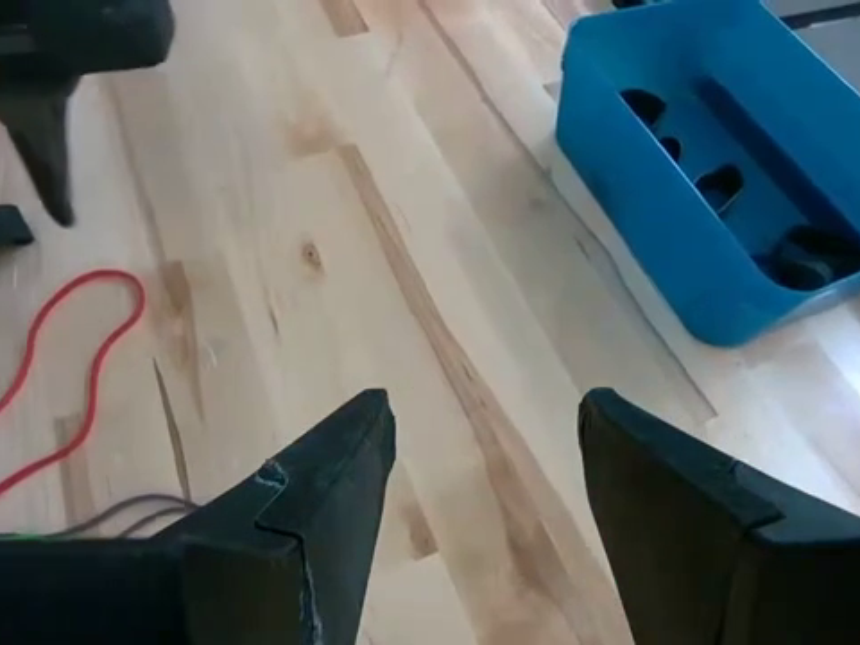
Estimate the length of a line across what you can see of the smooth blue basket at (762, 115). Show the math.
True size ≈ 13.8 cm
Edge pixels: (620, 230), (840, 80)
Size in the image = √((840 - 620)² + (230 - 80)²) = 266 px
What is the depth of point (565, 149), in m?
0.345
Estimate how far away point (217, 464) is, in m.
0.241
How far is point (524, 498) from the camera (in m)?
0.245
